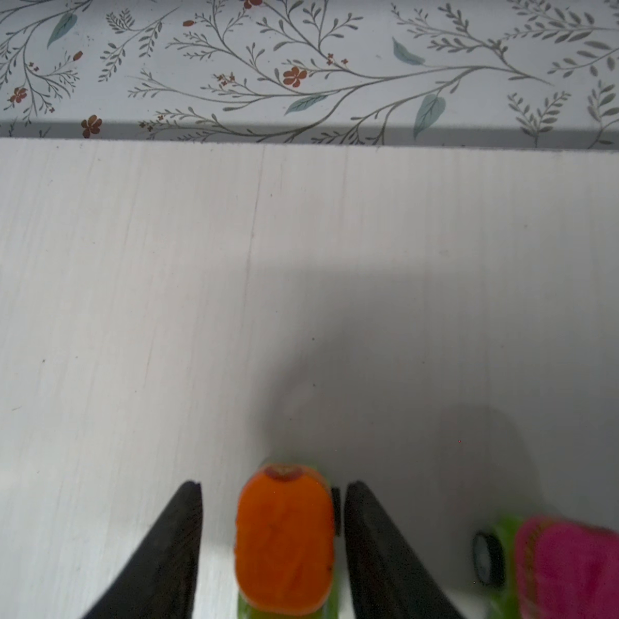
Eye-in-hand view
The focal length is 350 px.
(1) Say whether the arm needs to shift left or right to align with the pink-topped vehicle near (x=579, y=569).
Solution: Right
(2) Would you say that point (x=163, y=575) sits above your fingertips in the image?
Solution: No
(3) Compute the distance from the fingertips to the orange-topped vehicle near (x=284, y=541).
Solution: 1.2 cm
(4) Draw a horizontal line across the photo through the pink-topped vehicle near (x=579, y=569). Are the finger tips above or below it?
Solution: Above
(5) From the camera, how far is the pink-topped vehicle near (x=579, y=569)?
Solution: 7.8 cm
